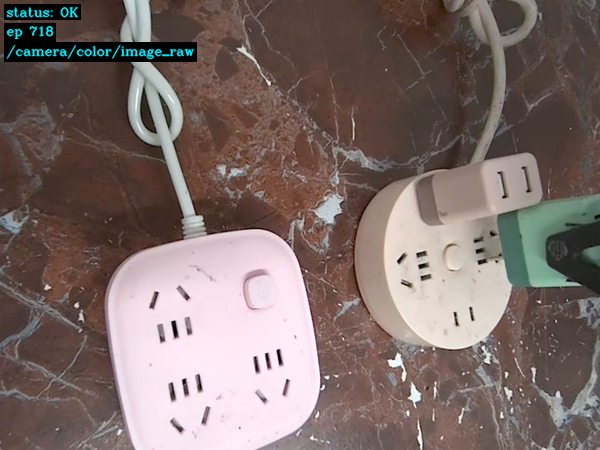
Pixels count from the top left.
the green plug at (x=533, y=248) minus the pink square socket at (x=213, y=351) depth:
5.3 centimetres
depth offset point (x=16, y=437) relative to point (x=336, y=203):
-9.7 centimetres
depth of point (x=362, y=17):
30.4 centimetres
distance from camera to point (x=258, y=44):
26.5 centimetres
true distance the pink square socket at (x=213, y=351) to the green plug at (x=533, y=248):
17.7 centimetres
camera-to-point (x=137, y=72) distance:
20.8 centimetres
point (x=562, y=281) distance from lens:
24.9 centimetres
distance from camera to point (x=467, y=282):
28.2 centimetres
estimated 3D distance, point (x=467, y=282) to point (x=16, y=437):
25.7 centimetres
